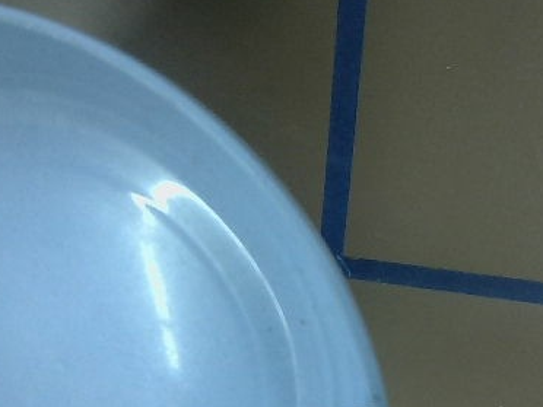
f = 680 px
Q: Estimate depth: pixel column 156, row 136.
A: about 15.9 cm
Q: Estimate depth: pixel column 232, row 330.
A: about 16.8 cm
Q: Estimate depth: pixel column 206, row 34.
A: about 25.1 cm
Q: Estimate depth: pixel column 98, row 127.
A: about 16.3 cm
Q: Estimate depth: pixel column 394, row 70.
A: about 24.1 cm
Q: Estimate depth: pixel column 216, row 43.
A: about 25.1 cm
